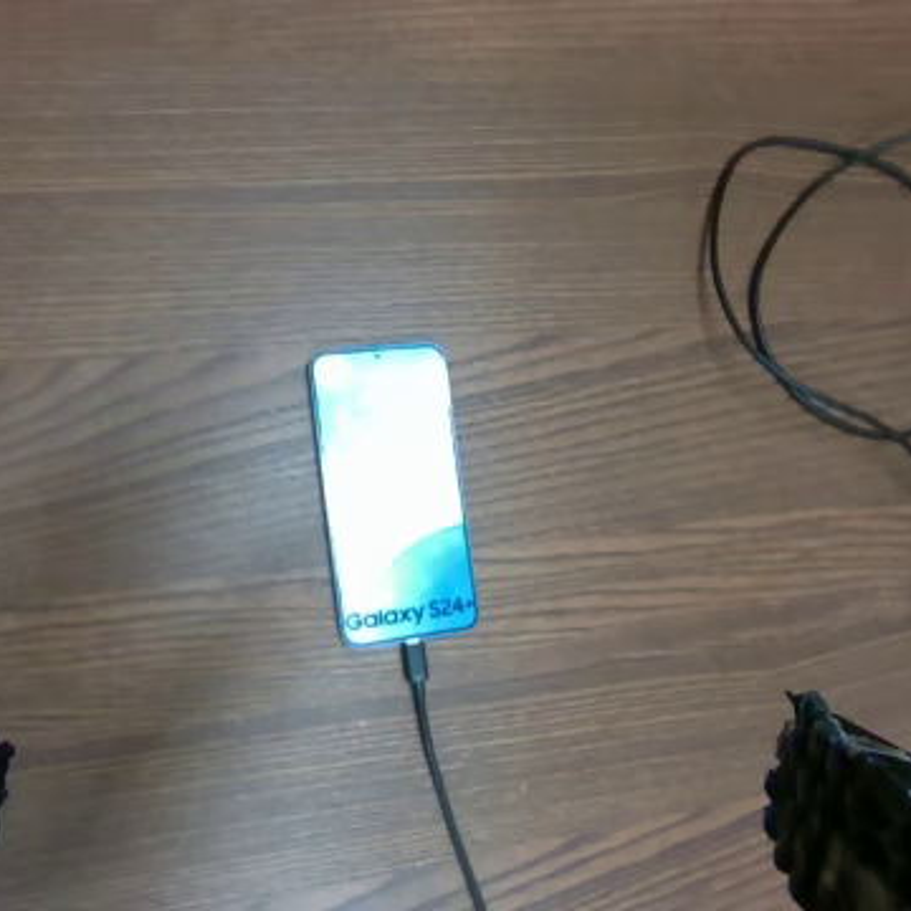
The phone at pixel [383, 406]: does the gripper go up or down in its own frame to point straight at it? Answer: Down
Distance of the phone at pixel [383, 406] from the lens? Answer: 447 millimeters
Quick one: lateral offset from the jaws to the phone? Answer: Left by 6 millimeters
